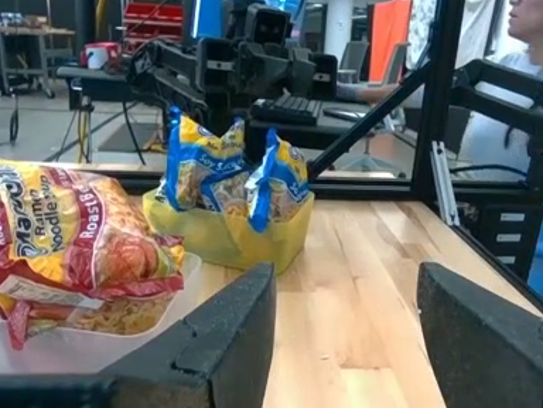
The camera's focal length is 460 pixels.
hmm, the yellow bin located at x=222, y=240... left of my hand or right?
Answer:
Left.
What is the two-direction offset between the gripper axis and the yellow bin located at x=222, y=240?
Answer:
10.7 centimetres to the left, 16.4 centimetres down.
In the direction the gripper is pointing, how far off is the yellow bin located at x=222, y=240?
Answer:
37.8 centimetres.
